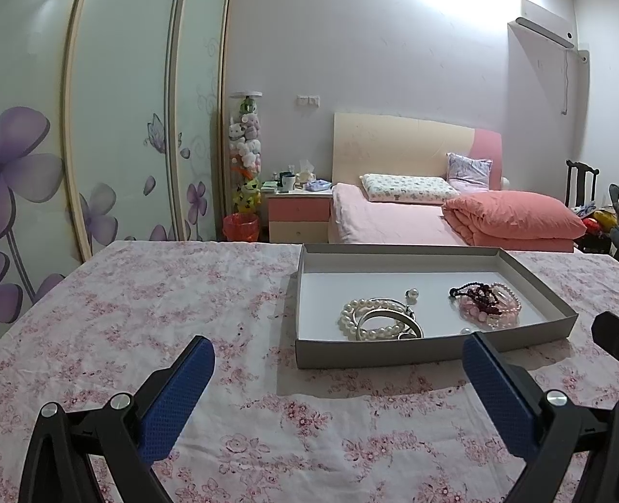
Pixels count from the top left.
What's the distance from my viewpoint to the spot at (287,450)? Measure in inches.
6.9 inches.
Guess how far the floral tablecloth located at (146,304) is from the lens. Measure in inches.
13.0 inches.
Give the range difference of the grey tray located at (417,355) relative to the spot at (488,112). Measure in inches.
-70.8 inches.
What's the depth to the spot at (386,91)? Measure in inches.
80.2 inches.
